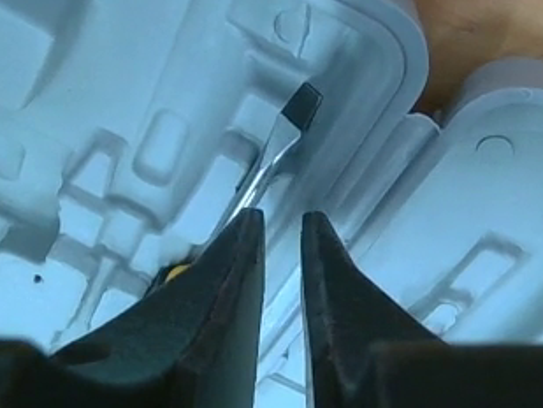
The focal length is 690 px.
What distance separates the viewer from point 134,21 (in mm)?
152

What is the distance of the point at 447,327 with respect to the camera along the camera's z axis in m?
0.19

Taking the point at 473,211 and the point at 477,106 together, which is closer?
the point at 477,106

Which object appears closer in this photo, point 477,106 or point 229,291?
point 229,291

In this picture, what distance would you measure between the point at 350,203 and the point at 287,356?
7.0cm

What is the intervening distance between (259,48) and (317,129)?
2.2 centimetres

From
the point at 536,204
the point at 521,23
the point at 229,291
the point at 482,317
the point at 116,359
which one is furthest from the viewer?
the point at 482,317

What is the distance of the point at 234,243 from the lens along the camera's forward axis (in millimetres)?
125

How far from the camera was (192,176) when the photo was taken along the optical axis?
170 mm

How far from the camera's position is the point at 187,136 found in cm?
16.6

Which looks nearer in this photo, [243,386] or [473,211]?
[243,386]

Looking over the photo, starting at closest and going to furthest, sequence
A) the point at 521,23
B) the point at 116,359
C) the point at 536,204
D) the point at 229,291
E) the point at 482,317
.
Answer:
the point at 116,359, the point at 229,291, the point at 521,23, the point at 536,204, the point at 482,317

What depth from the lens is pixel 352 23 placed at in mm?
125

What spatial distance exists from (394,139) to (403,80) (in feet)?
0.07

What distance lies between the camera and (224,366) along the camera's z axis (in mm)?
90

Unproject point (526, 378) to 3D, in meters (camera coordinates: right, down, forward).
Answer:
(0.012, 0.008, 0.033)

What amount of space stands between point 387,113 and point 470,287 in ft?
0.21

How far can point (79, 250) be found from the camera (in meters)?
0.20

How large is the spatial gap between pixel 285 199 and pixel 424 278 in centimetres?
4.6

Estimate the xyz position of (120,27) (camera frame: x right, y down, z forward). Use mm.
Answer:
(-34, -40, 154)

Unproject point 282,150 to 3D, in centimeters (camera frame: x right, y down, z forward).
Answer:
(0.2, -1.2, 15.4)

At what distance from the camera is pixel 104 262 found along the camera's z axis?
7.76 inches

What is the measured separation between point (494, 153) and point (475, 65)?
0.02 metres
